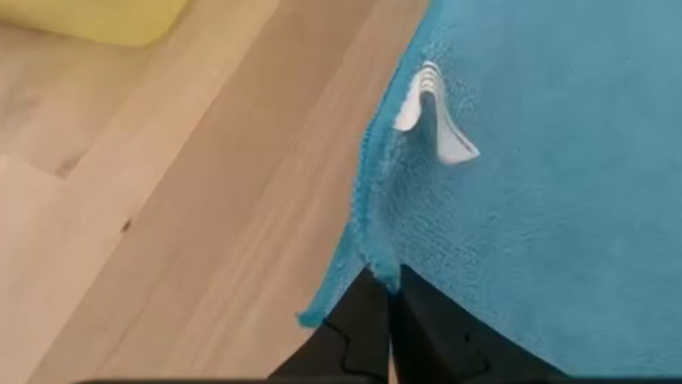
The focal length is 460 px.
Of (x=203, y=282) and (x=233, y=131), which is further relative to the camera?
(x=233, y=131)

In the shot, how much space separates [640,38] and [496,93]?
64 mm

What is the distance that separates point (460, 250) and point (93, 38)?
0.728ft

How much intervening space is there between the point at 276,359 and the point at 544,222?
100mm

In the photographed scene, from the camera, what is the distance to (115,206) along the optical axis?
197 mm

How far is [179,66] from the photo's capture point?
0.226 meters

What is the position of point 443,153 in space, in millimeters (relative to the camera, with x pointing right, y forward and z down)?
(31, 139, -12)

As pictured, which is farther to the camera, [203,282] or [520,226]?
[203,282]

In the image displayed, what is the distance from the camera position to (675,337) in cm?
12.5

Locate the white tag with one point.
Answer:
(443, 117)

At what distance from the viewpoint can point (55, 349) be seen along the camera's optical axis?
173 millimetres

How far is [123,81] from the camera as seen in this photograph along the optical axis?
0.754 feet

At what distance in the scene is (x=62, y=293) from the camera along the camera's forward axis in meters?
0.183

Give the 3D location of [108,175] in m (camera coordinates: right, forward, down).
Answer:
(-0.105, 0.205, -0.007)

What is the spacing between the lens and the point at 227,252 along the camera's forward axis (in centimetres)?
17.5

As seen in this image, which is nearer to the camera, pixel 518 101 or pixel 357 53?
pixel 518 101

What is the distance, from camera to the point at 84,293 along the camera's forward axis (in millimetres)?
181

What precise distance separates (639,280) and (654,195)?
0.030 meters
